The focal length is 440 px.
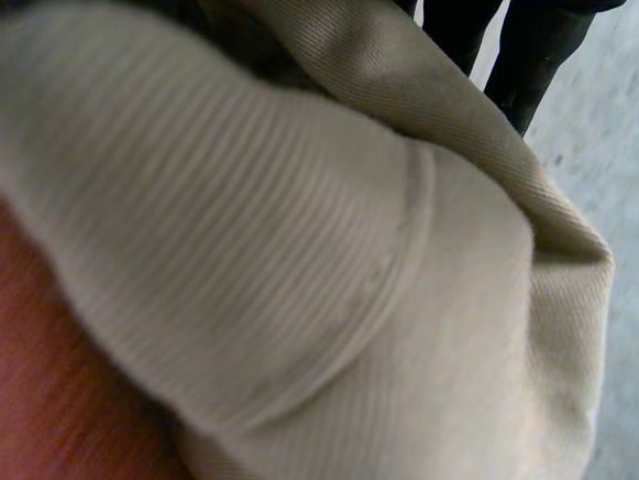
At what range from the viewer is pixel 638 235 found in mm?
472

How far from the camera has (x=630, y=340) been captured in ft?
1.529

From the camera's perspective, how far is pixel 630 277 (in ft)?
1.542

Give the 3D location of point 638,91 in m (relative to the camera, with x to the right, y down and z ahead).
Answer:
(0.364, -0.169, 0.481)

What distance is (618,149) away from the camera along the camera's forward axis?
18.83 inches

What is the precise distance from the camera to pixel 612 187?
0.476 m

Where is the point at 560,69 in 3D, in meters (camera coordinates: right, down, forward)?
(0.276, -0.195, 0.484)

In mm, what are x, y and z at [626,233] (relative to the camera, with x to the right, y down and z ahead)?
(340, -7, 473)

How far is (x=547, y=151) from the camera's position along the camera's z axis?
479mm

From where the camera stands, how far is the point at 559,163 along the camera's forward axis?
18.83 inches

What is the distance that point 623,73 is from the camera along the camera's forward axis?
483 mm

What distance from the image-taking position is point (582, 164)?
18.81 inches
